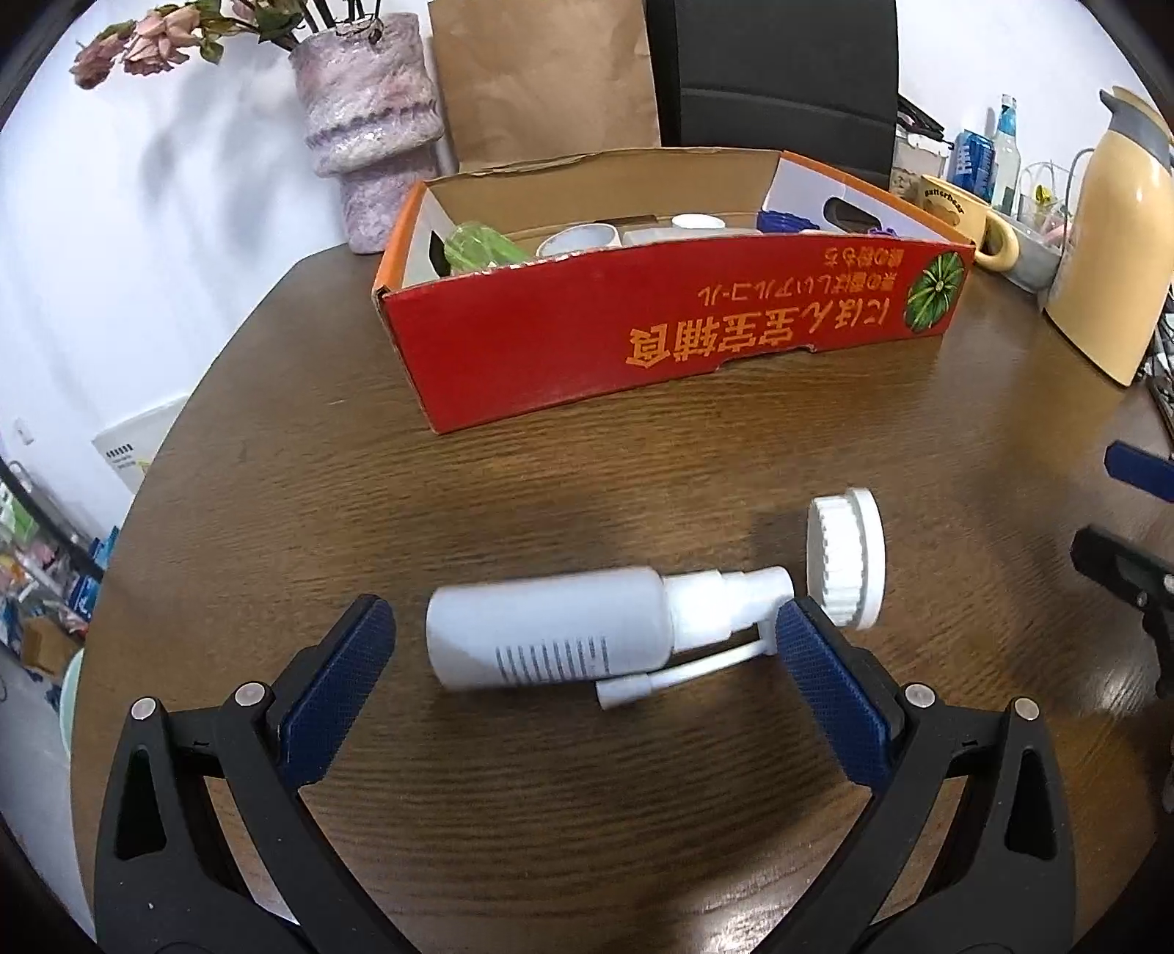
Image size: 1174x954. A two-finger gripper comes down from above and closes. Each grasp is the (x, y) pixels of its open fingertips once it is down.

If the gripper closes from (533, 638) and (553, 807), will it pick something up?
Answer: No

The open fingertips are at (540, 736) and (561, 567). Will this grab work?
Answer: Yes

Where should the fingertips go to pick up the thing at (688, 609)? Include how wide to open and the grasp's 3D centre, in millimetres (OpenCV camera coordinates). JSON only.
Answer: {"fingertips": [[609, 562], [627, 738]], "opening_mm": 53, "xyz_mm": [9, 49, 116]}

